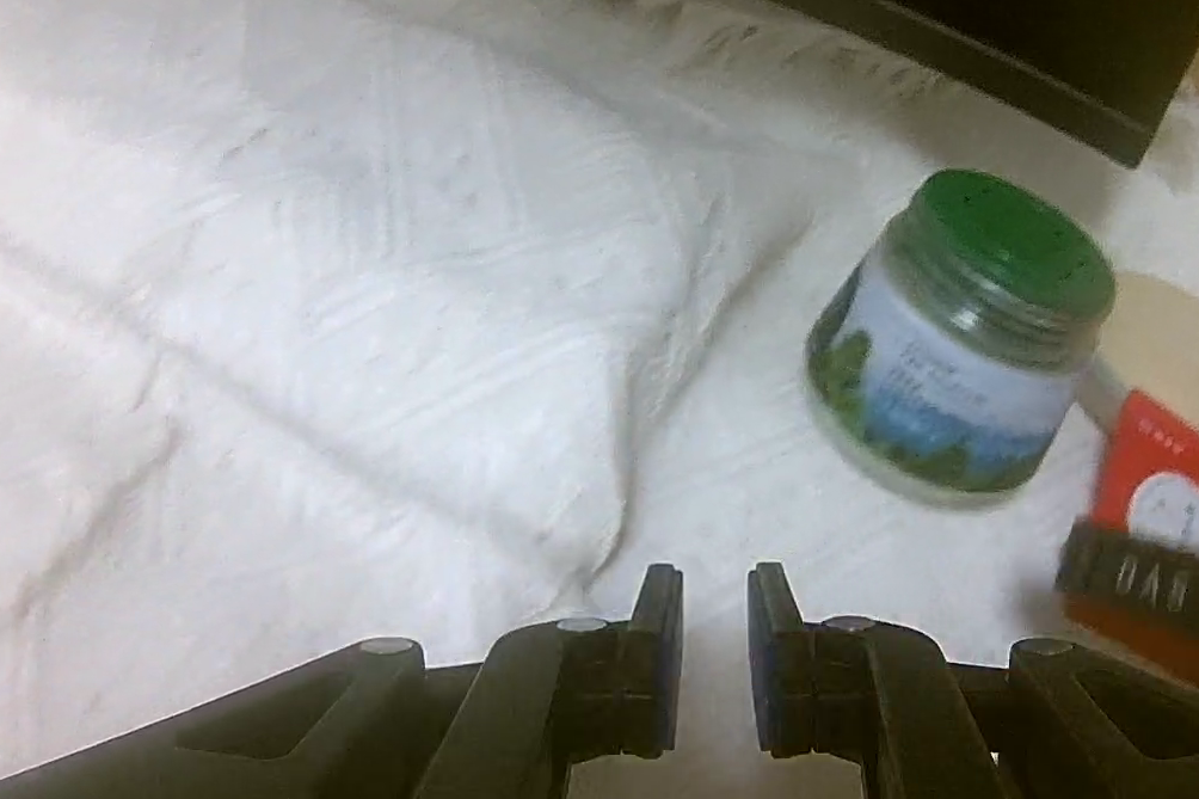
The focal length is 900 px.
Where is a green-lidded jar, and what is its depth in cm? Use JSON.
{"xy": [950, 352], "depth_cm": 22.8}
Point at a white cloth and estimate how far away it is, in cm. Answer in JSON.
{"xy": [266, 277], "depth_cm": 21.1}
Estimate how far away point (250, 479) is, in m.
0.184
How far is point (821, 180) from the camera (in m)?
0.344
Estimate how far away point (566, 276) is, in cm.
23.2
